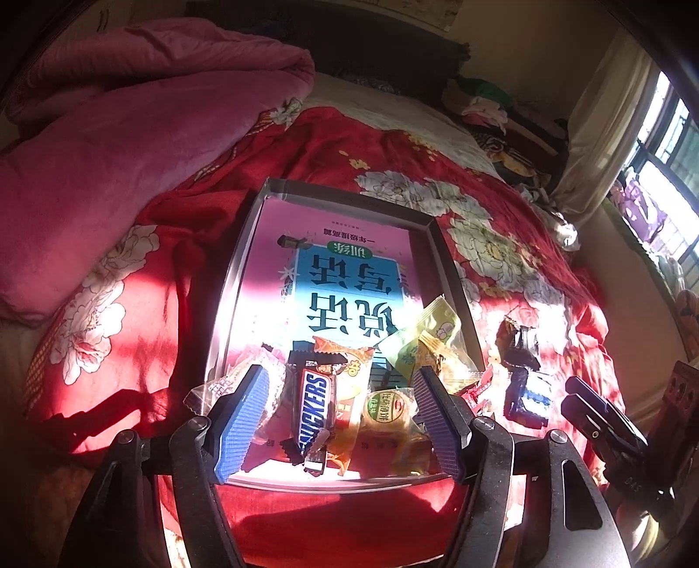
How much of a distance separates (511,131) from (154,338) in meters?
1.954

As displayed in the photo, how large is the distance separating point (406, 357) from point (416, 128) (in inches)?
35.49

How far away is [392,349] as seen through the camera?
235 mm

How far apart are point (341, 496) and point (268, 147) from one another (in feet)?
1.498

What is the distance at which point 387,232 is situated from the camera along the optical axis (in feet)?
1.070

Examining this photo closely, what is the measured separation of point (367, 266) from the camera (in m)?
0.286

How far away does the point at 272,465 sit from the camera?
0.151m

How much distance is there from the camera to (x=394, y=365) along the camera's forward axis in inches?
8.96

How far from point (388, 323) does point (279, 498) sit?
17.7cm

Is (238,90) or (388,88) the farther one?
(388,88)

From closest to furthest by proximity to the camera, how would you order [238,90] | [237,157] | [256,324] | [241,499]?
[241,499], [256,324], [237,157], [238,90]

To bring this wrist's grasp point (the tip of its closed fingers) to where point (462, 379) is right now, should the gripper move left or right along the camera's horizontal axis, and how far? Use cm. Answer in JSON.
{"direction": "right", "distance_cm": 9.5}

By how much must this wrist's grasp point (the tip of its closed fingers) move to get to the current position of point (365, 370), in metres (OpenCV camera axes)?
(0.016, 0.017, 0.061)

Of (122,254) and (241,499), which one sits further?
(122,254)

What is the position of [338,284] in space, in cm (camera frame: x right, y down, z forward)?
(-0.5, -1.4, 26.0)

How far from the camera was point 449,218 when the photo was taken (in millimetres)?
403

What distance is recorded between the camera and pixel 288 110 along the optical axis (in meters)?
0.490

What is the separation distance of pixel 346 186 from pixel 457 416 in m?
0.356

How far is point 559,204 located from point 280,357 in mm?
1934

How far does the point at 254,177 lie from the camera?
30.7 centimetres

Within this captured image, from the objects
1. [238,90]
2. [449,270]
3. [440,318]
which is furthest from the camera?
[238,90]

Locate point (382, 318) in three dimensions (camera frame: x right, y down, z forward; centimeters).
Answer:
(3.5, 1.8, 25.2)

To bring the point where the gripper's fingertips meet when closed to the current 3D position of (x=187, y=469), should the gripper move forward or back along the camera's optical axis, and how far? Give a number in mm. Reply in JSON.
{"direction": "back", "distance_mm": 77}

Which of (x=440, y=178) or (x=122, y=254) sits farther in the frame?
(x=440, y=178)

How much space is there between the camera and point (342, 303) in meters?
0.248

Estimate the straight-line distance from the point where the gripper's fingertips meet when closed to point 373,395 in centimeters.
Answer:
6.9

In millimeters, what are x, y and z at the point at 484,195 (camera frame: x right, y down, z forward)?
(334, -248, 547)
